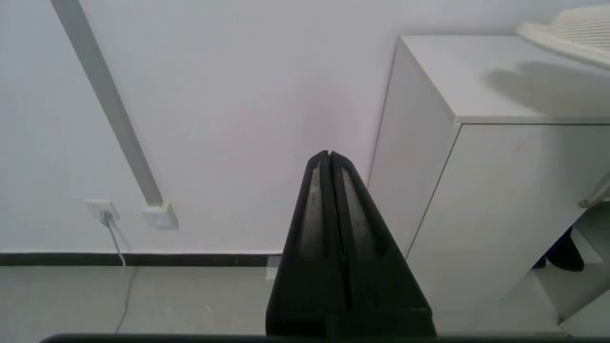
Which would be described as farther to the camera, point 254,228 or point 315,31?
point 254,228

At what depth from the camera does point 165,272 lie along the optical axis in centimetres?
109.6

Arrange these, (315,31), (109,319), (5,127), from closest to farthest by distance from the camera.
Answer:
(315,31)
(5,127)
(109,319)

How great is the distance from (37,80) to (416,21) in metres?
0.80

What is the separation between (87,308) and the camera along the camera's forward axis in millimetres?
1009

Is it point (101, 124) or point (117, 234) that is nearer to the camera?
point (101, 124)

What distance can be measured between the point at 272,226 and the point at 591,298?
2.901 ft

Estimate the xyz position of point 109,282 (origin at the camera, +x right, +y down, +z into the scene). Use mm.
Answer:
(-679, 373, 1064)

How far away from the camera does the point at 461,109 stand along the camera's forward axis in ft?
1.28

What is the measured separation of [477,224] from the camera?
52.9 cm

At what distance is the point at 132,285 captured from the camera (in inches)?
41.84

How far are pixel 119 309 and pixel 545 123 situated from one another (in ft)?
4.01

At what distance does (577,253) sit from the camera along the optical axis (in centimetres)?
71.9

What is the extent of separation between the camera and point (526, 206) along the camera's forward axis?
0.50 meters

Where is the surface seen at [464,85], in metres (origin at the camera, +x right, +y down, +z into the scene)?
(0.233, -0.131, 0.441)

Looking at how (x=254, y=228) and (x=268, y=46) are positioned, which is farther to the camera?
(x=254, y=228)

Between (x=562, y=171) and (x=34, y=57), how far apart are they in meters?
0.98

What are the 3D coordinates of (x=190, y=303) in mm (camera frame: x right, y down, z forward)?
(-382, 431, 1033)

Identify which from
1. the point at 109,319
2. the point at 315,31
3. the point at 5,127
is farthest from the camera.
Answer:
the point at 109,319

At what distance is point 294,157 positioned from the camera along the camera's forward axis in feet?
2.67

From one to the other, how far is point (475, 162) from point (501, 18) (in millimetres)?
382

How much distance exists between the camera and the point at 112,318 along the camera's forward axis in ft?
3.25

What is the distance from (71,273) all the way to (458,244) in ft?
4.08
